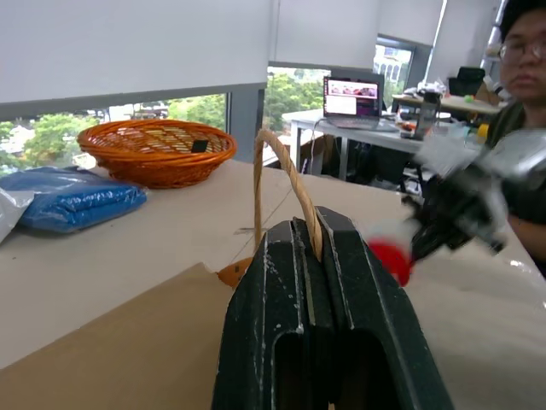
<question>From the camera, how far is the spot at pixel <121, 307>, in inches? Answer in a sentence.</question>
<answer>From the viewpoint of this photo, the spot at pixel <121, 307> is 12.4 in away.</answer>
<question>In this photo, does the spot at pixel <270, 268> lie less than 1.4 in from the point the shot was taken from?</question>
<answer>no</answer>
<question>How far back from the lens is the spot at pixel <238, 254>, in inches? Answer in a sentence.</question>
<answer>The z-distance from the camera to the spot at pixel <238, 254> is 16.4 in.</answer>
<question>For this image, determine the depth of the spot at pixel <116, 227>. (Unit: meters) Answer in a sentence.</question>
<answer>The distance from the camera to the spot at pixel <116, 227> is 0.455 m.</answer>
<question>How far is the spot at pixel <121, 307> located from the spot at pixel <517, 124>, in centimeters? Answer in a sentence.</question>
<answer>As the crow flies, the spot at pixel <121, 307> to the spot at pixel <517, 124> is 104.1 cm.</answer>
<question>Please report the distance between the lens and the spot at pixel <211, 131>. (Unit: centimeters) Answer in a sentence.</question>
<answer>The spot at pixel <211, 131> is at a depth of 71.1 cm.</answer>
